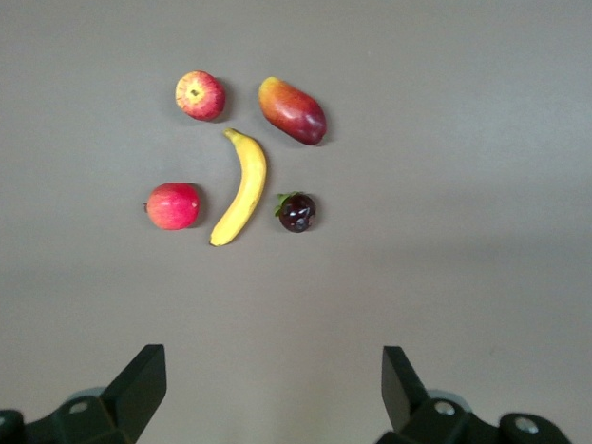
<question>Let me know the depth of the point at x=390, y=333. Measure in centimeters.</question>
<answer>About 63.0 centimeters</answer>
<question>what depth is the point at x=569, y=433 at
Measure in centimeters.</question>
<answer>About 63.1 centimeters</answer>
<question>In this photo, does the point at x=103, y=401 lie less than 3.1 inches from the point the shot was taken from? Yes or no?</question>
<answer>No</answer>
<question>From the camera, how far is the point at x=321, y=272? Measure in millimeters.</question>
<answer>About 624 millimeters</answer>
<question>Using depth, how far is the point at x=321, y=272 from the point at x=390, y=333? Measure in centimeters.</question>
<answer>About 15.9 centimeters</answer>
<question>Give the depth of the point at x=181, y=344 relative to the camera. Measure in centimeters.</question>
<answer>About 66.6 centimeters</answer>
